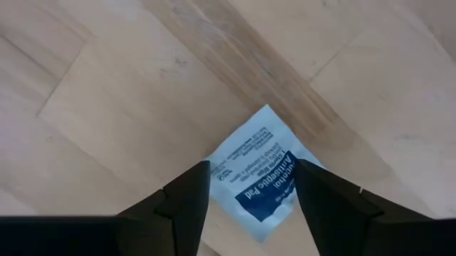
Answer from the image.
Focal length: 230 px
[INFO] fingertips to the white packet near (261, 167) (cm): 1.0
